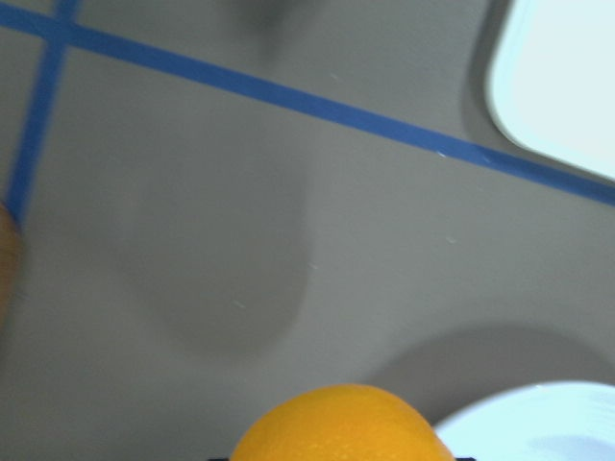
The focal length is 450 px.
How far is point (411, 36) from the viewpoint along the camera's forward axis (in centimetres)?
22.0

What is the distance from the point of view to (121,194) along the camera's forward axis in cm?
21.0

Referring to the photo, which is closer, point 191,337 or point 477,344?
point 191,337

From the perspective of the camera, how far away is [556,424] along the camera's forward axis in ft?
0.71

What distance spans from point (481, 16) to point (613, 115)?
89mm

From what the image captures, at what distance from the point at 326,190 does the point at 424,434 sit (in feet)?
0.41

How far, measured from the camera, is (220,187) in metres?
0.22

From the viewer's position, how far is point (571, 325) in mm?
249

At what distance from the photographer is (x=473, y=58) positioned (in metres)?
0.23

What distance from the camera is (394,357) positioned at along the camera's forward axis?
236 millimetres

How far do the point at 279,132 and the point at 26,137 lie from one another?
0.12 meters

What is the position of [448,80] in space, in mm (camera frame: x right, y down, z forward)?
(71, -77, 224)

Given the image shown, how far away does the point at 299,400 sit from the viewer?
0.15 metres

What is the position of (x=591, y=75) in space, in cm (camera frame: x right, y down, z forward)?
(14.8, -8.2, 23.1)

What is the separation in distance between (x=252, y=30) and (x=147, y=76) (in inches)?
2.11

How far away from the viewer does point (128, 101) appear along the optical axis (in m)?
0.21

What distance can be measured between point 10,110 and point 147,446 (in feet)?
0.57

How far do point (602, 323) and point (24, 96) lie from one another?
1.049ft

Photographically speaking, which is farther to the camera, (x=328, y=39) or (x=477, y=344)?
(x=477, y=344)

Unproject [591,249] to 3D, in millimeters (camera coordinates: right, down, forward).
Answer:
(157, 9, 247)
